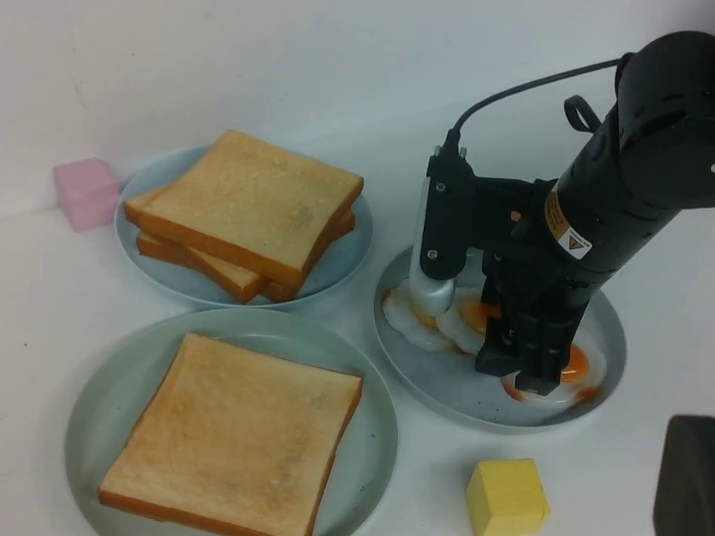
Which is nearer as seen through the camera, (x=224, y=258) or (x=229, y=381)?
(x=229, y=381)

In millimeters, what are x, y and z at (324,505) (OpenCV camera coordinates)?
(-18, 135, 430)

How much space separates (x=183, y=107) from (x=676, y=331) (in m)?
0.419

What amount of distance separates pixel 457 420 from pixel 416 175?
272mm

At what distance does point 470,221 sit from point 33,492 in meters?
0.277

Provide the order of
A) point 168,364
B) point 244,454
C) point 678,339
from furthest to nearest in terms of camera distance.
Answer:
1. point 678,339
2. point 168,364
3. point 244,454

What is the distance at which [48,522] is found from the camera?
1.350 ft

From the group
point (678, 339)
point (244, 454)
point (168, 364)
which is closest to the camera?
point (244, 454)

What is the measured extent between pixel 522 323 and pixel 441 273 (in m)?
0.069

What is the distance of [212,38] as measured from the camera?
1.873 feet

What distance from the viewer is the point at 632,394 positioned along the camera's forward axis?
1.707ft

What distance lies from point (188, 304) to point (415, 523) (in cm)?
21.3

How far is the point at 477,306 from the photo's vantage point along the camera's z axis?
49.6 centimetres

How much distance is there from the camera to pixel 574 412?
1.607 feet

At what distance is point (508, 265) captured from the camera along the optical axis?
1.414 feet

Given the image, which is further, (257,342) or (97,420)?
(257,342)

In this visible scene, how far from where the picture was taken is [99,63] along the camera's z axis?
53.8 centimetres

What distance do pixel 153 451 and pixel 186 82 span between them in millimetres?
291

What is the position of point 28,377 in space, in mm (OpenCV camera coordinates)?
(-198, 67, 477)

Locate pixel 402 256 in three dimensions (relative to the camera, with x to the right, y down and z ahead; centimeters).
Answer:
(3.4, -0.9, 57.3)

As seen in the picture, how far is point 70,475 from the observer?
1.355 feet

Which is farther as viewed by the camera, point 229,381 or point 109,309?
point 109,309

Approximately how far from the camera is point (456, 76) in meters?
0.744
